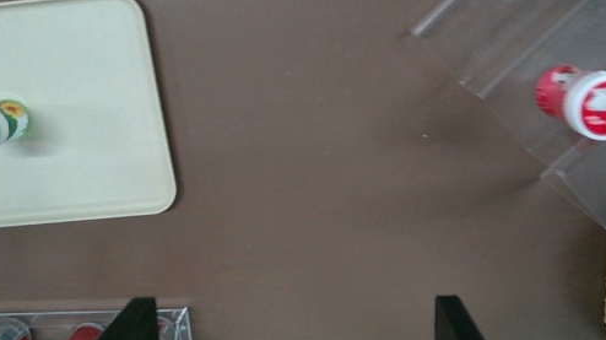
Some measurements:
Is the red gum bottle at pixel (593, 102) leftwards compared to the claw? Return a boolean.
false
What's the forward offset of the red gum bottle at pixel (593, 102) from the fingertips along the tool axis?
22.7 centimeters
